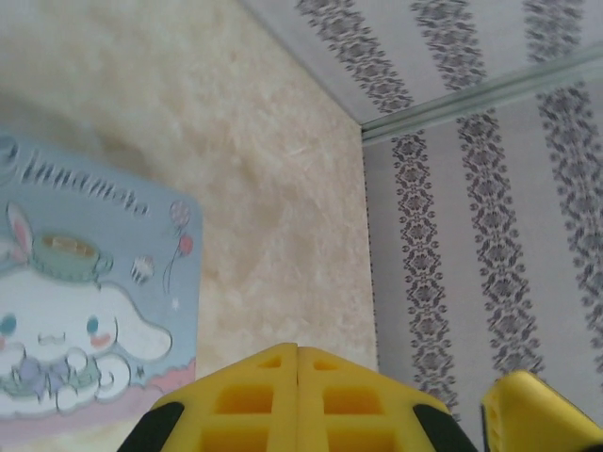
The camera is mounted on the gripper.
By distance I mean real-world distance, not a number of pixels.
[INFO] dist the spot at (494, 271) to the spot at (89, 392): 64 centimeters
[INFO] closer to viewer the spot at (136, 145) vs the spot at (520, 322): The spot at (136, 145)
[INFO] z offset the spot at (457, 69) from the spot at (89, 392): 48 centimeters
[INFO] distance camera to the spot at (494, 271): 63 centimeters
[INFO] viewer distance to the spot at (552, 250): 59 centimeters
[INFO] distance camera to the spot at (317, 359): 8 centimeters
